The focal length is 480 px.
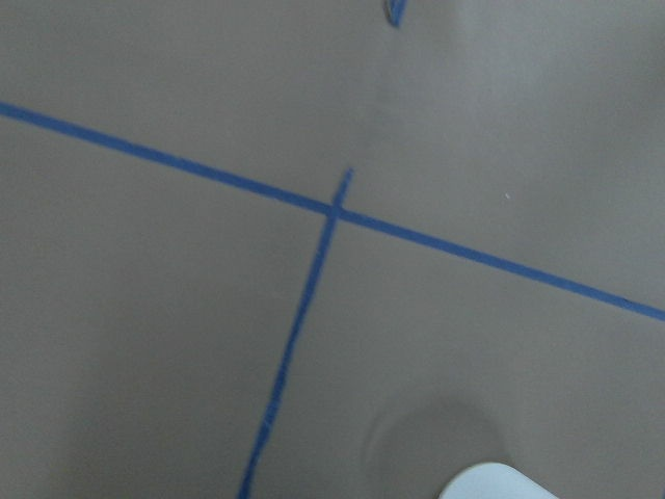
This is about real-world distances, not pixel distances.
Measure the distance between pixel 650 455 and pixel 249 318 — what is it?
1.325ft

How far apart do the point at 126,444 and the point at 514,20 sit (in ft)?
1.616

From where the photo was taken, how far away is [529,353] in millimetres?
435

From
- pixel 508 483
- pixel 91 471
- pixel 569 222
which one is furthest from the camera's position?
pixel 569 222

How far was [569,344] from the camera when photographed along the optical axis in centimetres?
44.4

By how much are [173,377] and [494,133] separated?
34.3 cm

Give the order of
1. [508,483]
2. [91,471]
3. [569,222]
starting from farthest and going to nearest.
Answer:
[569,222]
[508,483]
[91,471]

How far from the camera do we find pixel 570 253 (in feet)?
1.470

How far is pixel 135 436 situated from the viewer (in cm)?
36.1

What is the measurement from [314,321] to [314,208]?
93 millimetres

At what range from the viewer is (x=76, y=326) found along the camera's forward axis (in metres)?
0.357

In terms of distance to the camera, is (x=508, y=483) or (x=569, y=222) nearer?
(x=508, y=483)

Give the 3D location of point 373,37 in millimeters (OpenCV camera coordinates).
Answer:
(35, -184, 415)

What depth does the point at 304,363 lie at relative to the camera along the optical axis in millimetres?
391

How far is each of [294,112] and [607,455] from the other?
0.422 meters

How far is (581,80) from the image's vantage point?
1.510 feet

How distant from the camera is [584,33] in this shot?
1.524ft

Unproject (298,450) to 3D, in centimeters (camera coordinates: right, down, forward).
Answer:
(-2.7, 16.0, 38.6)

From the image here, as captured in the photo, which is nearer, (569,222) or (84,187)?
(84,187)

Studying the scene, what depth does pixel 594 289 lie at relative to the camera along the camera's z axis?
1.483 feet

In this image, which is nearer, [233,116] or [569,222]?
[233,116]

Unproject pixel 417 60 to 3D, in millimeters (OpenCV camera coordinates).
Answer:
(74, -167, 423)
